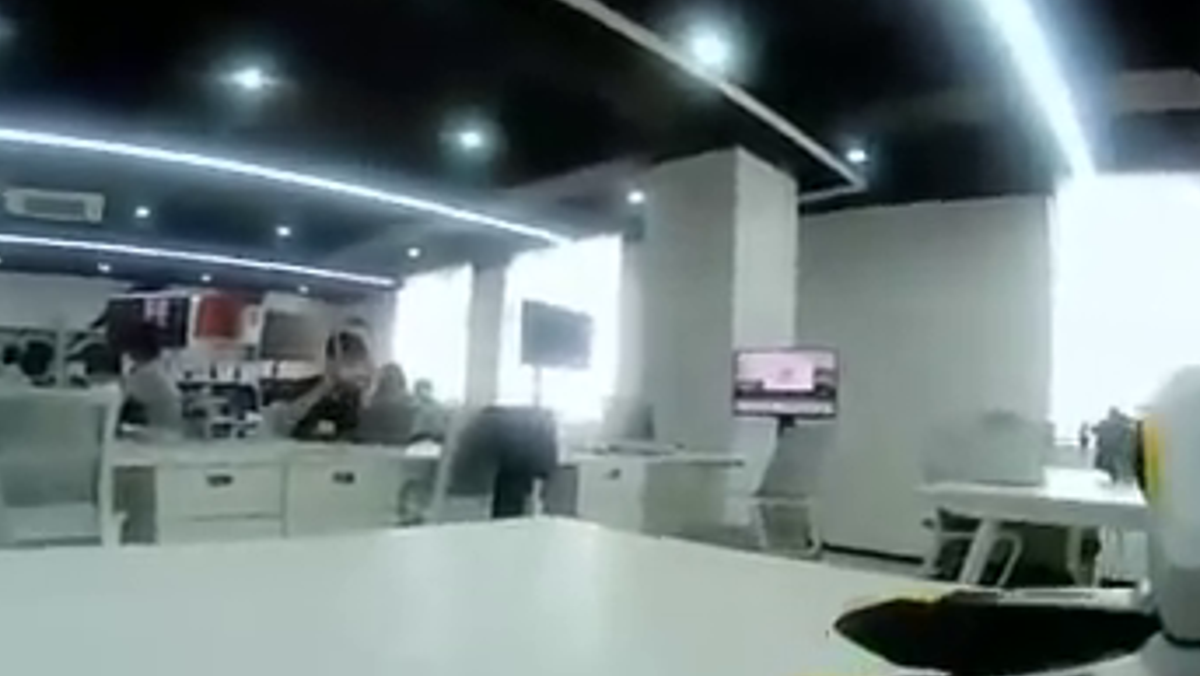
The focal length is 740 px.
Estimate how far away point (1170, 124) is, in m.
3.273
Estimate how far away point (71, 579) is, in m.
0.449
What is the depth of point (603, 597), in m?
0.593
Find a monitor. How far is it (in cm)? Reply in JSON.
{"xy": [771, 383], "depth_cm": 408.4}
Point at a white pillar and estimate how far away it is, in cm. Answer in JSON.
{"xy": [725, 208], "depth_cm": 423.3}
